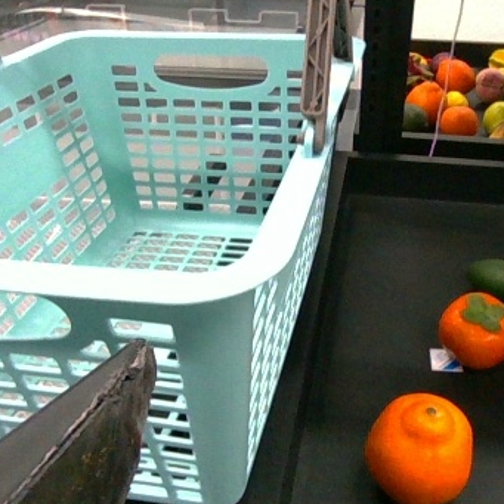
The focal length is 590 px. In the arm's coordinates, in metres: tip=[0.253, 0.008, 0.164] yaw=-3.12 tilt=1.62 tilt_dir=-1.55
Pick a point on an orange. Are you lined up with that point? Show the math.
Orange: pixel (421, 448)
Where the gripper would land, going straight down: below the picture
Gap right in the picture ≈ 0.069 m
Gap up in the picture ≈ 0.267 m
Picture right, in the arm's axes = (cos(yaw), sin(yaw)) = (cos(-3.12), sin(-3.12)) = (-1.000, -0.022)
Picture up, in the arm's axes = (-sin(yaw), cos(yaw)) = (0.022, -1.000)
Move = gap right × picture right + gap up × picture up = 0.069 × (-1.000, -0.022) + 0.267 × (0.022, -1.000) = (-0.063, -0.269) m
Goal = tip + move = (0.253, 0.008) + (-0.063, -0.269) = (0.190, -0.261) m
Length of the move = √((-0.063)² + (-0.269)²) = 0.276 m
Lined up (within 0.02 m)? 0.276 ≥ 0.02, so no
